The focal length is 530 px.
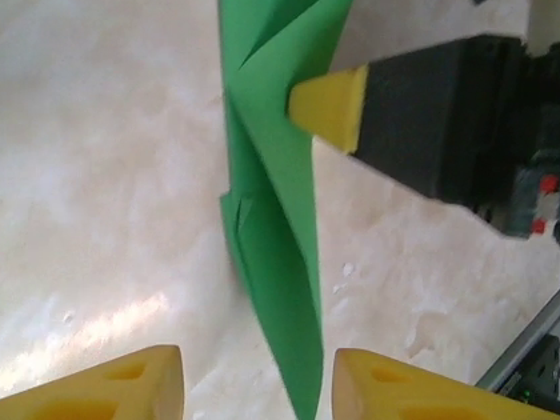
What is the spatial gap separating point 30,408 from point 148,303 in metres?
0.117

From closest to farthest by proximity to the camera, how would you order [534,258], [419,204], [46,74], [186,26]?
[46,74], [186,26], [419,204], [534,258]

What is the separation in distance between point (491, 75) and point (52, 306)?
0.168 meters

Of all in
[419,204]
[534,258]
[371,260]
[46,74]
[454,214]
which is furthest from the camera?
[534,258]

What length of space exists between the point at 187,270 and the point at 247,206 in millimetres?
35

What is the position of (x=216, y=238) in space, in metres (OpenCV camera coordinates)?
(-0.025, 0.011, 0.203)

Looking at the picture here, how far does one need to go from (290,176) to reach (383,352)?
0.457ft

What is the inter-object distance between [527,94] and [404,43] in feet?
0.342

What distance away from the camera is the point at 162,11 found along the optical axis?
0.172 meters

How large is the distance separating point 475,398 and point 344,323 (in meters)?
0.197

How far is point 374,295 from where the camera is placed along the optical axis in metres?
0.285

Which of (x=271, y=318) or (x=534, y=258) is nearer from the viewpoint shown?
(x=271, y=318)

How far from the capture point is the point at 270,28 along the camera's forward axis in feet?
0.674

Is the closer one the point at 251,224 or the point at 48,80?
the point at 48,80

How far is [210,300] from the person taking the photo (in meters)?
0.205

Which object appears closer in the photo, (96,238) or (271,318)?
(96,238)

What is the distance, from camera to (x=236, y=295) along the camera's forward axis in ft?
0.703

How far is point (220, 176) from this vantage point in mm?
200

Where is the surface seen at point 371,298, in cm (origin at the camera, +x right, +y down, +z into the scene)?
(4.8, 4.6, 28.3)

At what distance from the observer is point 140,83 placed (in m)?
0.171

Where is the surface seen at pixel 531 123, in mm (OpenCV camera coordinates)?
(80, -28, 170)

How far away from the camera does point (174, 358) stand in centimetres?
8.7

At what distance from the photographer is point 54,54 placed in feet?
0.489
